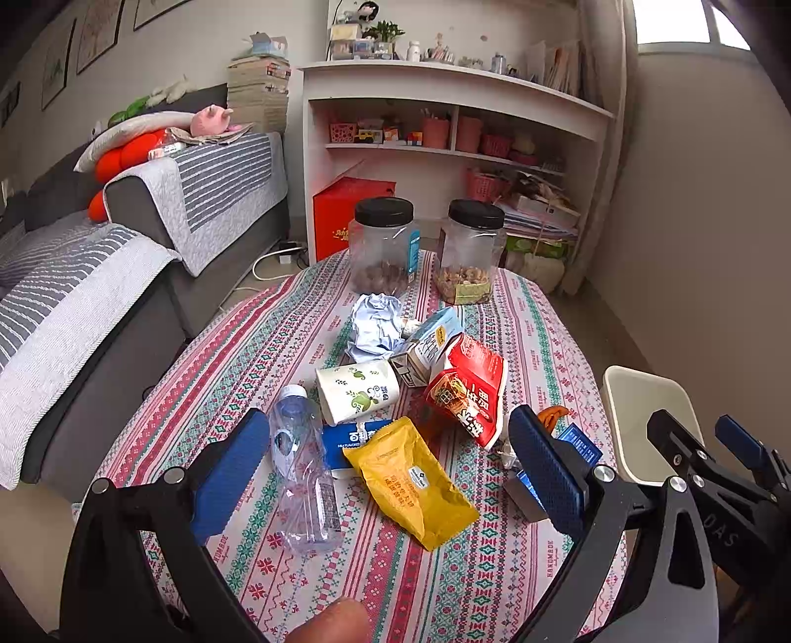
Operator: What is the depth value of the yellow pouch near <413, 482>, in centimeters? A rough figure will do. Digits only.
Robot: 26
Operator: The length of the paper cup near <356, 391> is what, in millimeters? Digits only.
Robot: 85
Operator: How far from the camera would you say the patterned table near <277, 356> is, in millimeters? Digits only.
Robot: 408
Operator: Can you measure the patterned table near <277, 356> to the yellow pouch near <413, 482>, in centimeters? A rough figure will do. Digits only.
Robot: 26
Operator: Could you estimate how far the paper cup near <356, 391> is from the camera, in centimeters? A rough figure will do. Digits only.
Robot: 31
